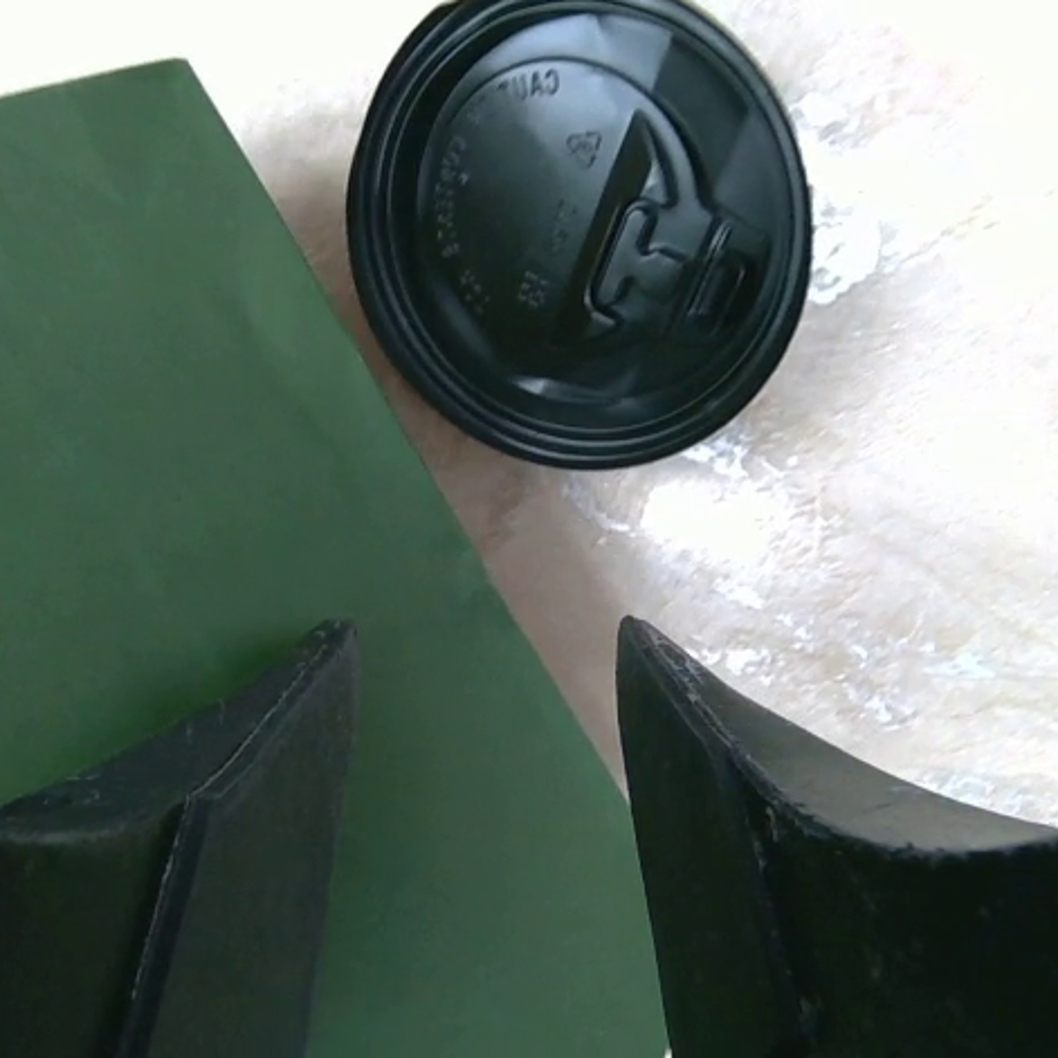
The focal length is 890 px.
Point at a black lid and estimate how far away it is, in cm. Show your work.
Pixel: (580, 232)
Endpoints: (349, 224), (809, 224)
Span in pixels = 809 - 349 = 460 px
Actual span ≈ 9.2 cm
Distance from the camera = focal length · actual span / span in pixels = 890 · 9.2 / 460 = 17.8 cm
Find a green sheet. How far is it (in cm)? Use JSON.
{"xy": [81, 450], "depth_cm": 13.9}
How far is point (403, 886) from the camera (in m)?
0.154
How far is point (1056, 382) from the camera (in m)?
0.193
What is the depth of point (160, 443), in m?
0.145
